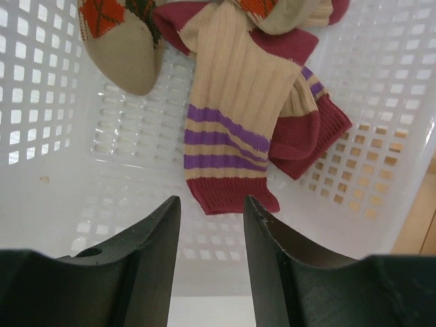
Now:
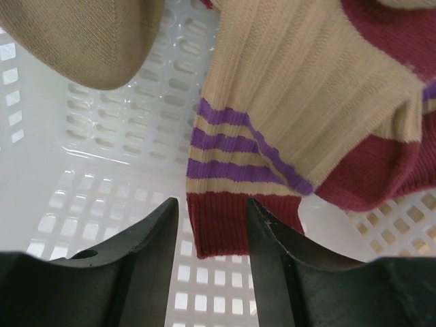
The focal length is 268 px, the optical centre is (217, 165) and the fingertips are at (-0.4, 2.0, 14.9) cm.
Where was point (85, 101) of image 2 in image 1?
[110, 122]
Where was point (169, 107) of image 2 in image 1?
[167, 119]
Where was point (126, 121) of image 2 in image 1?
[138, 132]
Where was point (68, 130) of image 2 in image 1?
[96, 146]
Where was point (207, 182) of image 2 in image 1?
[199, 170]
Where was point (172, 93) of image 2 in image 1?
[168, 109]
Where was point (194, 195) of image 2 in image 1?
[192, 180]
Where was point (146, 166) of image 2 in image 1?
[153, 167]
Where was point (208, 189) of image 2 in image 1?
[201, 175]
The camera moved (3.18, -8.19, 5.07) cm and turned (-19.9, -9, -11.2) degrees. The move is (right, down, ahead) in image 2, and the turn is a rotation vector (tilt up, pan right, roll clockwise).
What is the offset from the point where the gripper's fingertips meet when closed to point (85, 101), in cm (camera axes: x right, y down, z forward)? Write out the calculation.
In image 1: (110, 122)
Lens distortion: small
Corrected for the turn = (110, 122) rotated by (19.9, 9, 11.2) degrees = (166, 3)
Disparity in y = 3 - 101 = -98 px
Pixels from centre = 3 - 165 = -162 px
Depth = (focal length * move down - pixels from centre * move ahead) / disparity = (268 * (-8.19) - (-162) * 5.07) / (-98) = (-2194.92 - (-821.34)) / (-98) = -1373.58 / (-98) = 14.0 cm
Right of the camera = (x - centre x) * depth / focal length = (85 - 217) * 14.0 / 268 = -6.9 cm
Down from the camera = (y - centre y) * depth / focal length = (101 - 165) * 14.0 / 268 = -3.3 cm
Offset = (right, down, depth) - fingertips = (-6.9, -3.3, 14.0) - (-0.4, 2.0, 14.9) = (-6.5, -5.3, -0.9) cm
If I closed now, would that point be between the fingertips? no
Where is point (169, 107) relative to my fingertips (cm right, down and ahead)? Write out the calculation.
In image 1: (167, 119)
Lens distortion: small
Corrected for the turn = (167, 119) rotated by (19.9, 9, 11.2) degrees = (227, 8)
Disparity in y = 8 - 107 = -99 px
Pixels from centre = 8 - 165 = -157 px
Depth = (focal length * move down - pixels from centre * move ahead) / disparity = (268 * (-8.19) - (-157) * 5.07) / (-99) = (-2194.92 - (-795.99)) / (-99) = -1398.93 / (-99) = 14.1 cm
Right of the camera = (x - centre x) * depth / focal length = (169 - 217) * 14.1 / 268 = -2.5 cm
Down from the camera = (y - centre y) * depth / focal length = (107 - 165) * 14.1 / 268 = -3.1 cm
Offset = (right, down, depth) - fingertips = (-2.5, -3.1, 14.1) - (-0.4, 2.0, 14.9) = (-2.1, -5.1, -0.8) cm
If I closed now, would that point be between the fingertips? no
